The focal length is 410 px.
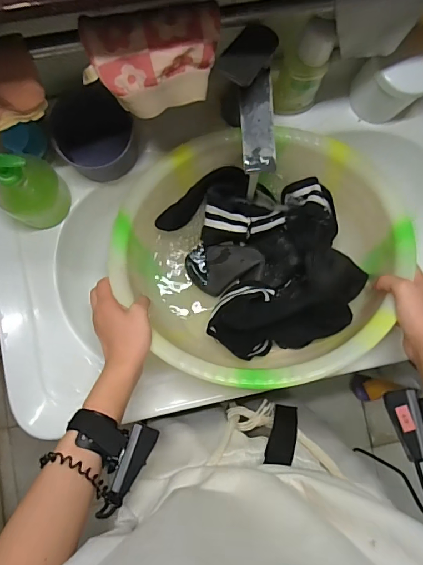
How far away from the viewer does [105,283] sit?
0.519 metres

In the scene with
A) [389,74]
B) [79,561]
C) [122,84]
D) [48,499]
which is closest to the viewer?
[79,561]

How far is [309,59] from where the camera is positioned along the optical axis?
497mm

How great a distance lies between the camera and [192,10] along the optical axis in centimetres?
36.5

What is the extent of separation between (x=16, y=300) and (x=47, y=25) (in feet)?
1.206

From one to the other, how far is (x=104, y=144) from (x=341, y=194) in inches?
14.20

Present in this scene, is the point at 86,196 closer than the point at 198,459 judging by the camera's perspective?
No

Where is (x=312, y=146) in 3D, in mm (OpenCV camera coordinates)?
(149, -199, 596)

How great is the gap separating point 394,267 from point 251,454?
0.946 ft

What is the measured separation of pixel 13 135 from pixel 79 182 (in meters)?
0.104

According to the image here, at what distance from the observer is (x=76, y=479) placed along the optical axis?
14.53 inches

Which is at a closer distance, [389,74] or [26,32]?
[26,32]

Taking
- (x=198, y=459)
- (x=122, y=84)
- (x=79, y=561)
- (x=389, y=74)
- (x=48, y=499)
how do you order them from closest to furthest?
(x=79, y=561) < (x=48, y=499) < (x=122, y=84) < (x=198, y=459) < (x=389, y=74)

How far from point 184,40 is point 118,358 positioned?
1.070 feet

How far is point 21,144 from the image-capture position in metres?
0.551

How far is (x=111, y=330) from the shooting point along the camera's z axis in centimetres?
46.5

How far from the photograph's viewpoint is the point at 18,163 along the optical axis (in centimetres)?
44.7

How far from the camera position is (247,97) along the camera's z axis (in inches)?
18.72

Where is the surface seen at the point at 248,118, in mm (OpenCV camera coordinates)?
(44, -192, 478)

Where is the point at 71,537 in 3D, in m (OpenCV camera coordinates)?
(-0.121, 0.219, 0.351)

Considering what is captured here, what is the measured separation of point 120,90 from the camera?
408 millimetres

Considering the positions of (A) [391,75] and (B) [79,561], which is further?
(A) [391,75]

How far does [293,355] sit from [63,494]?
1.156ft
